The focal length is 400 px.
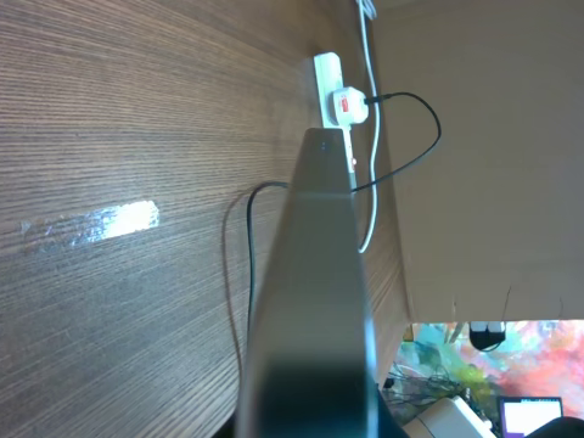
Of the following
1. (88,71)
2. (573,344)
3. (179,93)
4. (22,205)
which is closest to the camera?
(22,205)

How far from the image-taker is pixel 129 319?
9.71 inches

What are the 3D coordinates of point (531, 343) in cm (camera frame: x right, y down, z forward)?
(140.0, 73.1, 221.0)

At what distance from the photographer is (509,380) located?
229.1 cm

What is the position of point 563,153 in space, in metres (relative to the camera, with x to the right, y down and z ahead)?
(0.554, -0.133, 0.765)

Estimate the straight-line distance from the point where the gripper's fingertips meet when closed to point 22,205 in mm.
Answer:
176

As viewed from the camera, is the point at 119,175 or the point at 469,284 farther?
the point at 469,284

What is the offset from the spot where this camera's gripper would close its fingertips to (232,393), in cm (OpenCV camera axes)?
(-5.3, 11.0, 23.3)

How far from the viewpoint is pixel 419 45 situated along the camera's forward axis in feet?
2.799

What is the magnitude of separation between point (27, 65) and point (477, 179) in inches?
33.03

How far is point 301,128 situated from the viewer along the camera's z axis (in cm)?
50.0

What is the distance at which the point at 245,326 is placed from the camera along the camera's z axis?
352 millimetres

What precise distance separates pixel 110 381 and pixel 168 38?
0.787ft

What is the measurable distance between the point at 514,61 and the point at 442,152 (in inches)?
9.01

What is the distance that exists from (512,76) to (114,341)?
0.864 meters

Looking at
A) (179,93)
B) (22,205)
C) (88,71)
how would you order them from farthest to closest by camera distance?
(179,93), (88,71), (22,205)

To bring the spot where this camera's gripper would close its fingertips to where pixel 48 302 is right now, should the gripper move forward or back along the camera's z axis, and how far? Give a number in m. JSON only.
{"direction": "forward", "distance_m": 0.110}

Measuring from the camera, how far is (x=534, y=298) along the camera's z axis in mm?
837

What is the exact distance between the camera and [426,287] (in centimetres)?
93.6

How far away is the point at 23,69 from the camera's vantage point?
0.206 metres

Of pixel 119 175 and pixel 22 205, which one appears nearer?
pixel 22 205

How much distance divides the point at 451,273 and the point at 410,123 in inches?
14.25

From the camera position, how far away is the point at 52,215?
0.695ft

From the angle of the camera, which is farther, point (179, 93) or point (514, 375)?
point (514, 375)

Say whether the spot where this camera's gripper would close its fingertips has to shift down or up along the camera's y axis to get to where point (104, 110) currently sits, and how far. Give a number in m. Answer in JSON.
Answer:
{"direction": "up", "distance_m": 0.100}

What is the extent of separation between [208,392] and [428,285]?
2.442 ft

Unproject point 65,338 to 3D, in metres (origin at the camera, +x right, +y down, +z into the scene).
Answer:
(-0.117, 0.062, 0.210)
